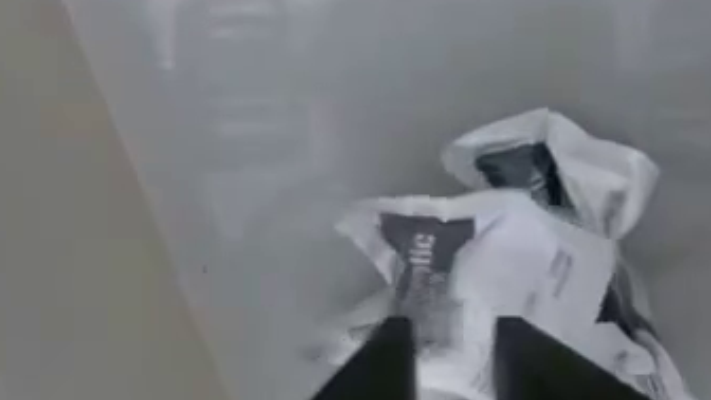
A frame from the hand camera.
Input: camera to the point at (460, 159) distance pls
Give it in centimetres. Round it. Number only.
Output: 12
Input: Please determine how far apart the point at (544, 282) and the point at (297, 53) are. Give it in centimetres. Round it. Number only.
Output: 6
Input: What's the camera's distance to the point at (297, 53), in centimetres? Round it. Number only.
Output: 12
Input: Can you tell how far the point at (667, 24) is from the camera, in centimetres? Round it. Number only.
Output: 11
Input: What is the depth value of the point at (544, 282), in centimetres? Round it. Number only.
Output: 11
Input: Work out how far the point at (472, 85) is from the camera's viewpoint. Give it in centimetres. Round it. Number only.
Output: 12
